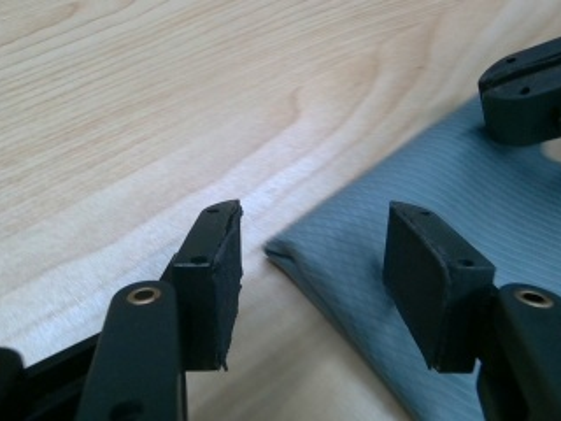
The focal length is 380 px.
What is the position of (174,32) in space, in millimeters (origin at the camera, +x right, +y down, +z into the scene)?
(-48, -81, 170)

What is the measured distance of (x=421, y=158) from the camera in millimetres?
143

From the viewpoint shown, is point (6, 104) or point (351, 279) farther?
point (6, 104)

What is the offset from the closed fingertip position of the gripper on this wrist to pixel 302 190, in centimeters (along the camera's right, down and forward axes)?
(-0.1, -1.4, 2.5)

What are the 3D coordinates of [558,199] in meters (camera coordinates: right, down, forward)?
(0.109, -0.004, 0.149)

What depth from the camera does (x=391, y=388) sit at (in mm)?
109

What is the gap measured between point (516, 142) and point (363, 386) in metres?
0.098

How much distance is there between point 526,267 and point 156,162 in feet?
0.420

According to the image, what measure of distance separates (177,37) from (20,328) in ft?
0.429

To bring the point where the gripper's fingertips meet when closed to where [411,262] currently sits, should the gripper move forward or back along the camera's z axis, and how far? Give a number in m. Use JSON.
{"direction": "back", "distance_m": 0.029}

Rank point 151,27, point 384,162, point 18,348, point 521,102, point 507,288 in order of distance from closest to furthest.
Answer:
1. point 507,288
2. point 18,348
3. point 521,102
4. point 384,162
5. point 151,27

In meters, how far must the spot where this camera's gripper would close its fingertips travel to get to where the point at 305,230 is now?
0.010

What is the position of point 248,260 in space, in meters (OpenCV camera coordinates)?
(-0.010, 0.016, 0.122)

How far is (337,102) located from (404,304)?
101 mm

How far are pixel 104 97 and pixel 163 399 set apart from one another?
132 millimetres

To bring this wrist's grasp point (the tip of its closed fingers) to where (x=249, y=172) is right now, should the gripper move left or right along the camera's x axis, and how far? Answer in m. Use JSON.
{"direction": "left", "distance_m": 0.020}

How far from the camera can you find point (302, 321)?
4.53 inches

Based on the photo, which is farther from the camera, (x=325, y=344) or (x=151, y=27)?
(x=151, y=27)

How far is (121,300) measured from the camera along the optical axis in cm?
6.5

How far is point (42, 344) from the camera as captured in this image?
0.102 m

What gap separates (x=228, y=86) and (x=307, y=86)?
34mm

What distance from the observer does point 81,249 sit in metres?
0.116

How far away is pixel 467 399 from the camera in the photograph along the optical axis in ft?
0.300

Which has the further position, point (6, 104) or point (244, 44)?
point (244, 44)

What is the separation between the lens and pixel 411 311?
0.274 ft

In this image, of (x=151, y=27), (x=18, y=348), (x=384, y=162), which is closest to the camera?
(x=18, y=348)

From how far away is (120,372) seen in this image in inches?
1.98
